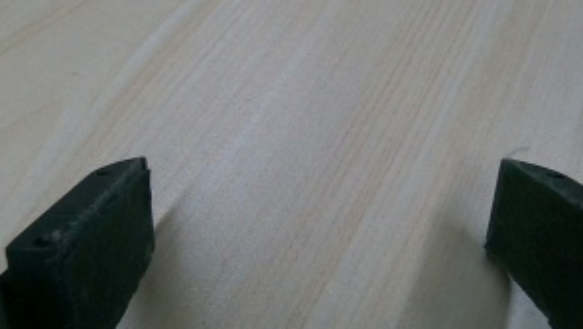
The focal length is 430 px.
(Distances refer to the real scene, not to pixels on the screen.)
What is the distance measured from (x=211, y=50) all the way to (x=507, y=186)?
0.09 meters

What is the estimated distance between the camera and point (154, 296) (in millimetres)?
97

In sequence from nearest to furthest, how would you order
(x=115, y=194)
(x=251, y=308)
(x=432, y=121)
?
(x=115, y=194) < (x=251, y=308) < (x=432, y=121)

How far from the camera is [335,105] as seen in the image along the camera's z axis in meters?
0.12

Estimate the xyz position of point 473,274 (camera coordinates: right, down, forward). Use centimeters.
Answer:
(4.2, 2.6, 10.1)

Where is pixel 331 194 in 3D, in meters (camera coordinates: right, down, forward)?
(0.010, 0.007, 0.109)

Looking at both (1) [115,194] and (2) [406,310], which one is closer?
(1) [115,194]

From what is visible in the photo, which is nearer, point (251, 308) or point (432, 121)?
point (251, 308)

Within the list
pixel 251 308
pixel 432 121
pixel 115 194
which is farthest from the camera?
pixel 432 121

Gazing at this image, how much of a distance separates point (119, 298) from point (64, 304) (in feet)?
0.05

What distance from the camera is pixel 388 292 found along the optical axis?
0.323ft

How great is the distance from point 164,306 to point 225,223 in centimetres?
2.3

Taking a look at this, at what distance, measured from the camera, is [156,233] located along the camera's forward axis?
0.340 ft

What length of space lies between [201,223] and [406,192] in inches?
2.05

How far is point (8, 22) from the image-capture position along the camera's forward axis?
0.439 feet

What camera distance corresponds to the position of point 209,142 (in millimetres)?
115

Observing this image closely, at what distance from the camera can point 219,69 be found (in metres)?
0.13

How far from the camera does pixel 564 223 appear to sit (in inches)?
2.85

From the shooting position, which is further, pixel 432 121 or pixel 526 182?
pixel 432 121

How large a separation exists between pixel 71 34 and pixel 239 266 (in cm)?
9.2

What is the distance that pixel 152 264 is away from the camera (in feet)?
0.33

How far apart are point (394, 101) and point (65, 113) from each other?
9.3 centimetres

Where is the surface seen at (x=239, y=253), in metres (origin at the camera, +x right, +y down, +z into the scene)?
(-0.012, 0.021, 0.102)
